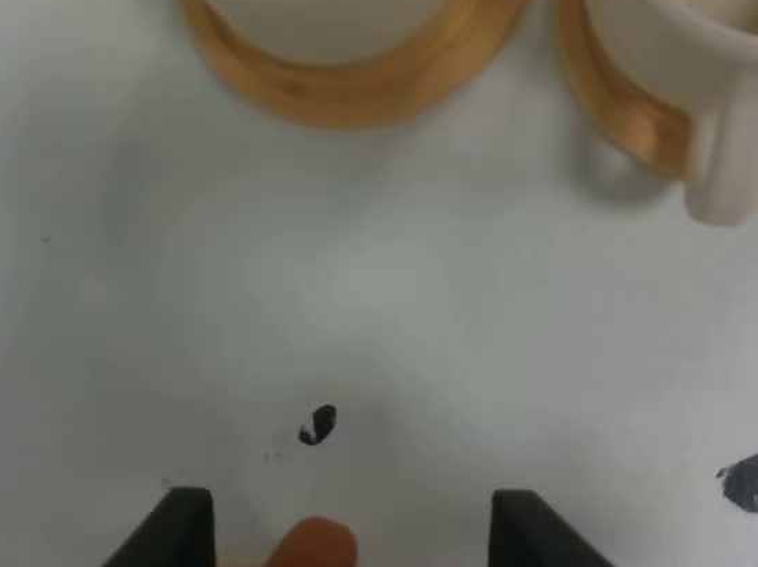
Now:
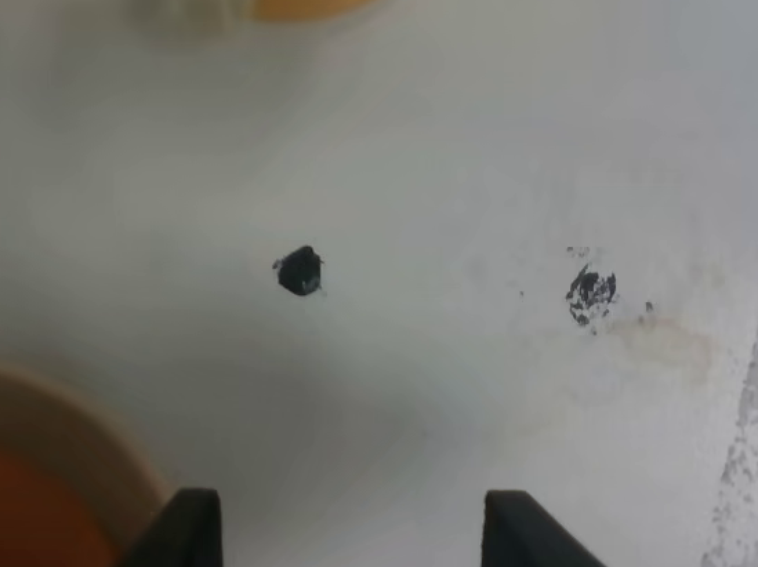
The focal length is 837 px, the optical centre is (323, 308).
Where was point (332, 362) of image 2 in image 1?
out of view
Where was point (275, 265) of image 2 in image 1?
[720, 474]
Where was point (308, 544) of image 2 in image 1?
out of view
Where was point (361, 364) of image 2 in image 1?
out of view
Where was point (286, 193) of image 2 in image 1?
[737, 393]
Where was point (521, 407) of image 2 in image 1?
out of view
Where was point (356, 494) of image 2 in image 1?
out of view
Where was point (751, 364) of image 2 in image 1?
out of view
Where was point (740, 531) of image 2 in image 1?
out of view
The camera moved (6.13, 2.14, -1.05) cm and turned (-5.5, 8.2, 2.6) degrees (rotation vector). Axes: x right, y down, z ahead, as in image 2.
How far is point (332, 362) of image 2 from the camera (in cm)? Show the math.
Same point in image 1: out of view, so can't triangulate
Depth ~ 17.8 cm
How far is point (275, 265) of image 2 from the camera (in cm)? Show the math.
Same point in image 1: (720, 474)
Lens distortion: small
With the camera's turn undone = (720, 474) rotated by (5.5, -8.2, -2.6) degrees = (582, 371)
Parallax in x = 582 - 275 = 307 px
Pixels from centre = 582 - 323 = 259 px
Depth = (focal length * move right - pixels from centre * move ahead) / parallax = (837 * 6.13 - 259 * (-1.05)) / 307 = (5130.81 - (-271.95)) / 307 = 5402.76 / 307 = 17.6 cm
